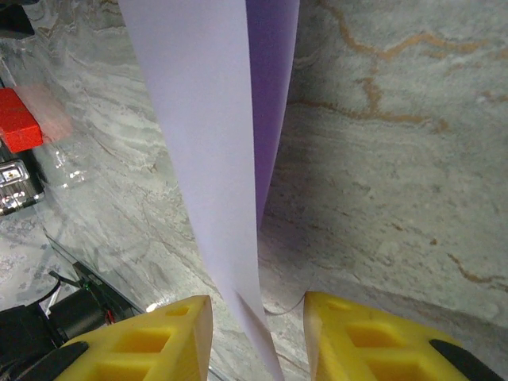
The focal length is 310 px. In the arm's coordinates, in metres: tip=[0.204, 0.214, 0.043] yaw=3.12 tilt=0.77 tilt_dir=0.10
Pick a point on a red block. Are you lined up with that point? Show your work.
Red block: at (20, 131)
Going straight down, the gripper lands at: (317, 255)
Error right in the image ≈ -0.322 m
Error up in the image ≈ -0.019 m (measured parallel to the ground, though from here the point appears above the landing spot)
Image right, in the arm's axes = (cos(yaw), sin(yaw)) = (cos(3.12), sin(3.12)) = (-1.000, 0.022)
Image up, in the arm's axes = (-sin(yaw), cos(yaw)) = (-0.022, -1.000)
Move = error right × image right + error up × image up = -0.322 × (-1.000, 0.022) + (-0.019) × (-0.022, -1.000) = (0.322, 0.012) m
Target = tip + move = (0.204, 0.214) + (0.322, 0.012) = (0.526, 0.226) m
Distance to move = √(0.322² + 0.012²) = 0.322 m
Lined up (within 0.02 m)? 0.322 ≥ 0.02, so no
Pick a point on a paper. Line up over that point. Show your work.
Paper: at (191, 43)
Going straight down, the gripper lands at: (317, 255)
Error right in the image ≈ -0.053 m
Error up in the image ≈ 0.068 m
Image right, in the arm's axes = (cos(yaw), sin(yaw)) = (cos(3.12), sin(3.12)) = (-1.000, 0.022)
Image up, in the arm's axes = (-sin(yaw), cos(yaw)) = (-0.022, -1.000)
Move = error right × image right + error up × image up = -0.053 × (-1.000, 0.022) + 0.068 × (-0.022, -1.000) = (0.052, -0.069) m
Target = tip + move = (0.204, 0.214) + (0.052, -0.069) = (0.256, 0.145) m
Distance to move = √(0.052² + (-0.069)²) = 0.086 m
Lined up already (within 0.02 m)? 0.086 ≥ 0.02, so no
